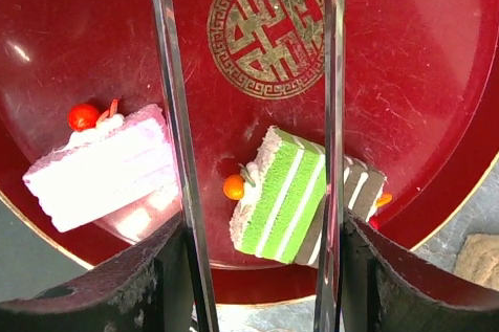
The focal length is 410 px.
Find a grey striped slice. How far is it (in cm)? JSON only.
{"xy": [365, 190], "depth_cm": 22.6}
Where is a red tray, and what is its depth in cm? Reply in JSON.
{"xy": [430, 68], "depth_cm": 24.3}
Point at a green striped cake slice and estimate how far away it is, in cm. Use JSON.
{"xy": [283, 207], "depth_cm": 21.5}
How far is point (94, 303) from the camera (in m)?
0.064
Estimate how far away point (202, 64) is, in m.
0.209
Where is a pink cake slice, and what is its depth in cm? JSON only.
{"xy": [110, 168], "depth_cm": 18.6}
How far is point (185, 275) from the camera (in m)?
0.120
